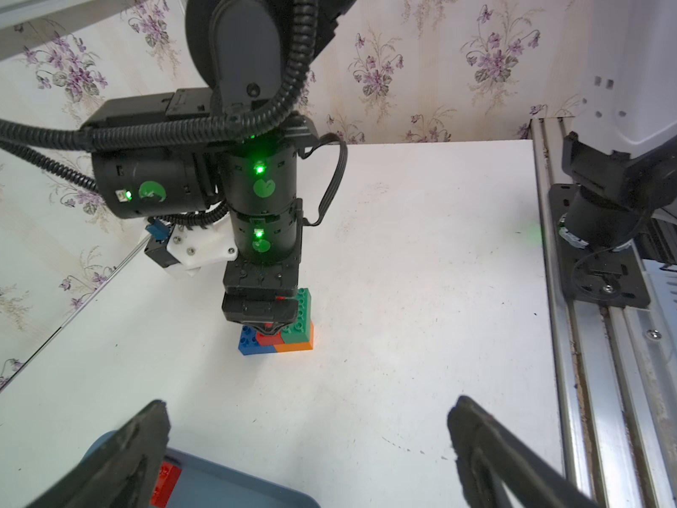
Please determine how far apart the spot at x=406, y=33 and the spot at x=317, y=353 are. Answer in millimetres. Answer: 598 mm
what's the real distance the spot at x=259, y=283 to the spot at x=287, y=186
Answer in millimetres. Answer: 89 mm
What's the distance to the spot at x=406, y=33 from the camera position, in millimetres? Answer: 582 mm
